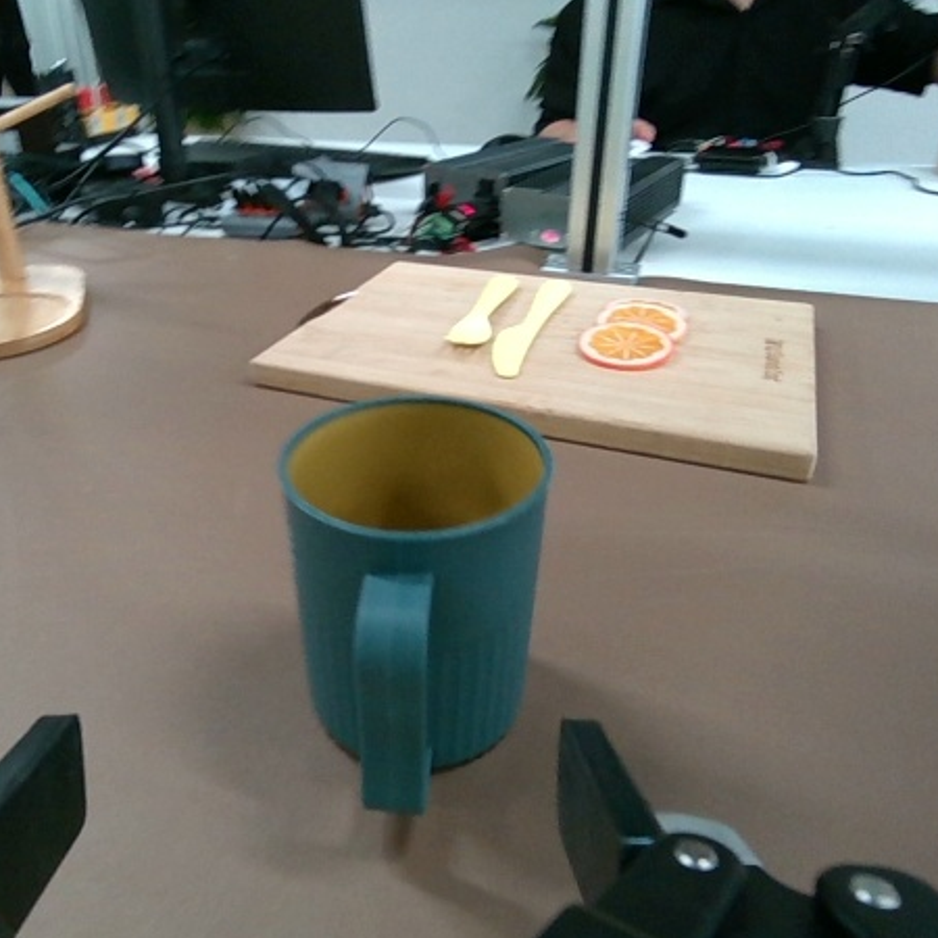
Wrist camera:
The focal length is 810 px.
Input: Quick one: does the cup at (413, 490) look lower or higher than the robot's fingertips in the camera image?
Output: higher
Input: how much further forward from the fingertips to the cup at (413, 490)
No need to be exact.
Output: 13 cm
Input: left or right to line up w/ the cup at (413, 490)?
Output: right
